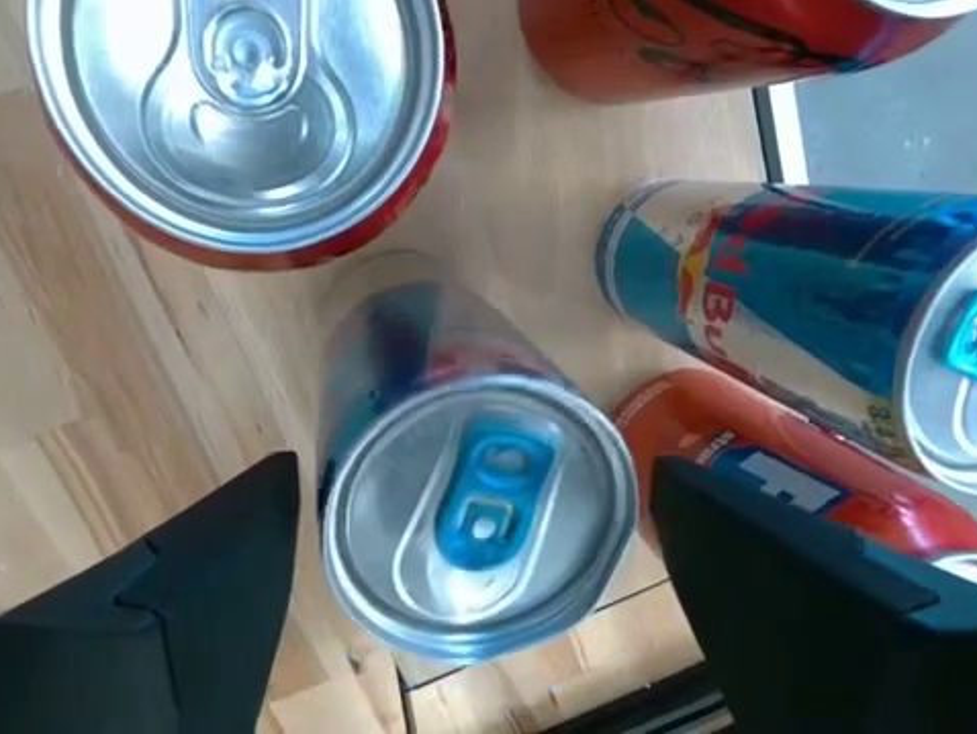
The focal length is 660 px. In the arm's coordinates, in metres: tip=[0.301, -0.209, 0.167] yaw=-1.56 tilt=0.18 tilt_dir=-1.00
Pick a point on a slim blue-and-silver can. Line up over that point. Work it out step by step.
Slim blue-and-silver can: pixel (467, 499)
Going straight down, the gripper lands at: (492, 481)
Error right in the image ≈ -0.005 m
Error up in the image ≈ -0.001 m
Image right, in the arm's axes = (cos(yaw), sin(yaw)) = (cos(-1.56), sin(-1.56)) = (0.011, -1.000)
Image up, in the arm's axes = (-sin(yaw), cos(yaw)) = (1.000, 0.011)
Move = error right · image right + error up · image up = -0.005 · (0.011, -1.000) + (-0.001) · (1.000, 0.011) = (-0.001, 0.005) m
Target = tip + move = (0.301, -0.209) + (-0.001, 0.005) = (0.300, -0.204) m
Length of the move = √((-0.001)² + 0.005²) = 0.005 m
Already lined up (within 0.02 m)? 0.005 < 0.02, so yes
